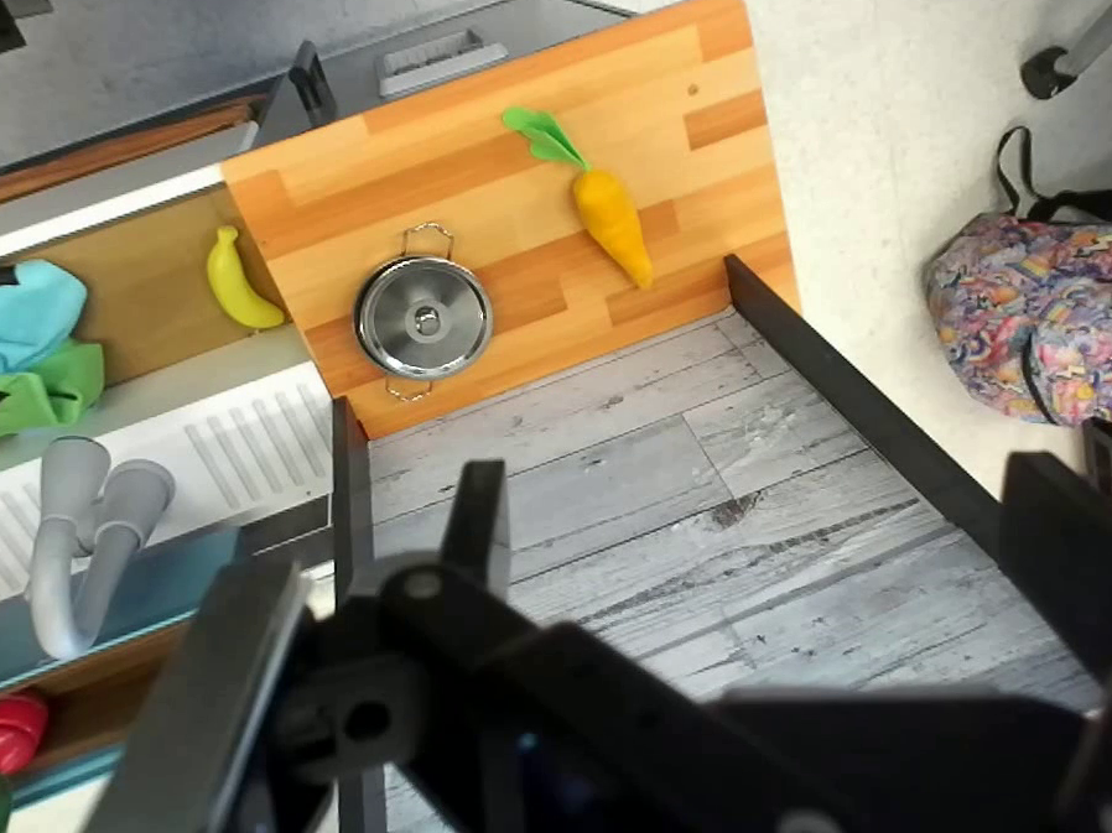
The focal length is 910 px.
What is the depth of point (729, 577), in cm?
50.3
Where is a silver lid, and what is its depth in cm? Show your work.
Position in the image: (427, 306)
Opposite edges: (354, 318), (492, 318)
Apparent span = 492 - 354 = 138 px
Physical span ≈ 9.9 cm
Distance = focal length * physical span / apparent span = 910 * 9.9 / 138 = 65.3 cm
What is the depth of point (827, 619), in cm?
46.0
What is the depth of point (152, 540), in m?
0.748
